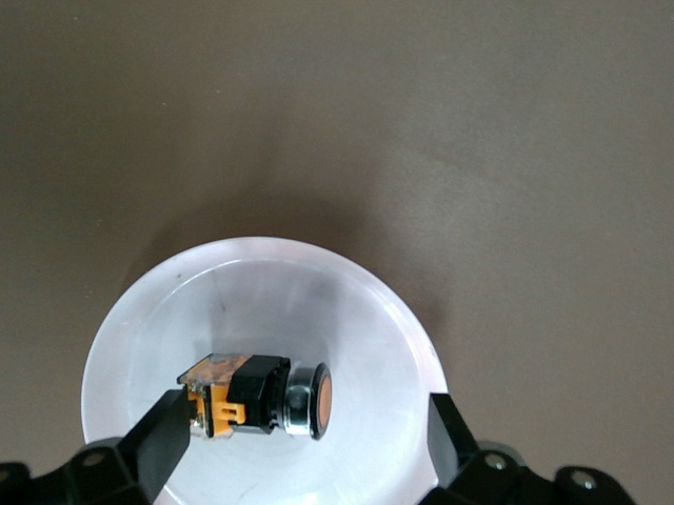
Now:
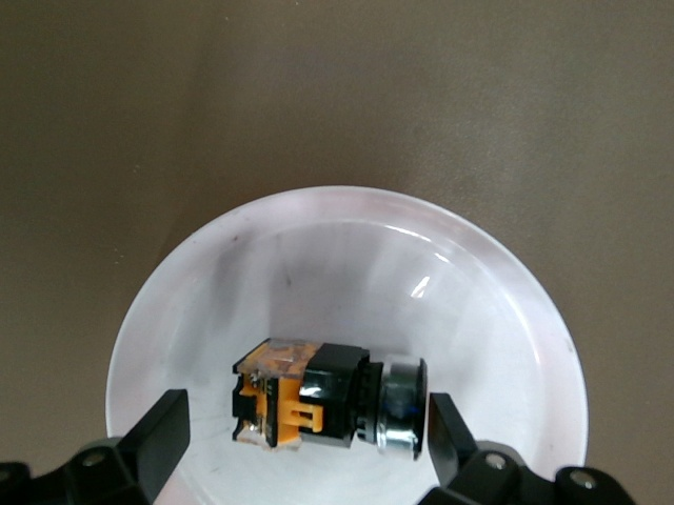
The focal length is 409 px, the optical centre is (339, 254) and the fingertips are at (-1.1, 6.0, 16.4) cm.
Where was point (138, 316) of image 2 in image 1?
[104, 340]
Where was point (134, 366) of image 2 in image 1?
[103, 378]
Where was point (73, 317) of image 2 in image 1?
[52, 340]
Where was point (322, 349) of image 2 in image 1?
[249, 360]
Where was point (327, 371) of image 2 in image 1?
[247, 378]
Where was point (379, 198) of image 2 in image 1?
[289, 244]
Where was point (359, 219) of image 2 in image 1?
[275, 258]
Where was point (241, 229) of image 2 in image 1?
[183, 269]
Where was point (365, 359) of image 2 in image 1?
[285, 365]
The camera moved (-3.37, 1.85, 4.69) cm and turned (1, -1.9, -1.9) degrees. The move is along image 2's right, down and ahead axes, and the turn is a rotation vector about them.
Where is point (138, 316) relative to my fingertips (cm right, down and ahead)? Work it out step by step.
Match in image 1: (104, 340)
Lens distortion: small
Without the rotation = (104, 340) rotated by (-1, 1.9, 1.9) degrees = (118, 338)
Parallax in y = 338 - 316 = 22 px
Pixels from centre = 338 - 254 = 84 px
Depth = (focal length * move down - pixels from centre * move ahead) / parallax = (409 * 1.85 - 84 * 4.69) / 22 = (756.65 - 393.96) / 22 = 362.69 / 22 = 16.5 cm
Right of the camera = (x - centre x) * depth / focal length = (138 - 339) * 16.5 / 409 = -8.1 cm
Down from the camera = (y - centre y) * depth / focal length = (316 - 254) * 16.5 / 409 = 2.5 cm
Offset = (right, down, depth) - fingertips = (-8.1, 2.5, 16.5) - (-1.1, 6.0, 16.4) = (-7.0, -3.5, 0.1) cm
Between the fingers? no
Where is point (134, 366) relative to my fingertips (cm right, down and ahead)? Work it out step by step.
Match in image 1: (103, 378)
Lens distortion: small, but the parallax is too slight for a reliable depth
Depth by eye ~ 16.7 cm
Right of the camera = (x - centre x) * depth / focal length = (134 - 339) * 16.7 / 409 = -8.4 cm
Down from the camera = (y - centre y) * depth / focal length = (366 - 254) * 16.7 / 409 = 4.6 cm
Offset = (right, down, depth) - fingertips = (-8.4, 4.6, 16.7) - (-1.1, 6.0, 16.4) = (-7.3, -1.4, 0.3) cm
Between the fingers? no
